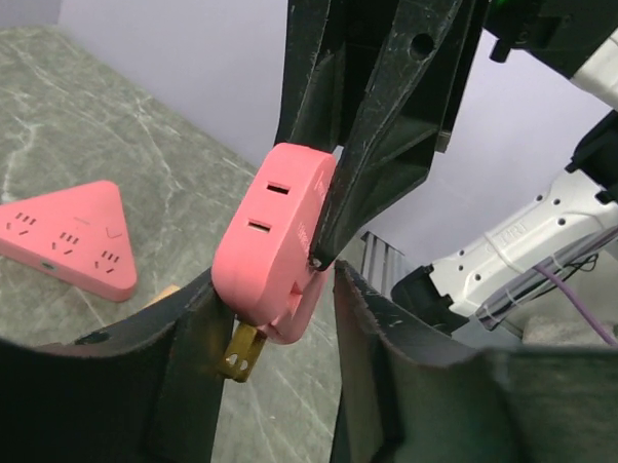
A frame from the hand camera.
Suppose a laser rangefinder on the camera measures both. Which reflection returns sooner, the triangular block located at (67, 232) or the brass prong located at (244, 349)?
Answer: The brass prong.
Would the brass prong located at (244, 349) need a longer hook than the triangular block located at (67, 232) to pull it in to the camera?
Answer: No.
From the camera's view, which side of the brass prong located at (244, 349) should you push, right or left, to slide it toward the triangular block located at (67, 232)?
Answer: Right.
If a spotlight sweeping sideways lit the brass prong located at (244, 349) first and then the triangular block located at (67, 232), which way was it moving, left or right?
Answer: Left.
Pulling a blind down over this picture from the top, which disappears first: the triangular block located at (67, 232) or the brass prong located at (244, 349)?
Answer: The triangular block.
